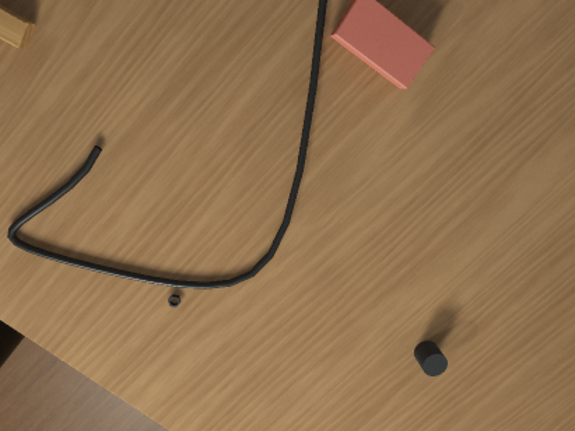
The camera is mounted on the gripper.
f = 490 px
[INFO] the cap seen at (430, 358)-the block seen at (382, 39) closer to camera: block
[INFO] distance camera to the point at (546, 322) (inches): 19
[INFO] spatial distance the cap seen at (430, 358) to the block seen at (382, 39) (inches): 11
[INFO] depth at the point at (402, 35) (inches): 14
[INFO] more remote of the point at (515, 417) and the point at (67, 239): point at (515, 417)
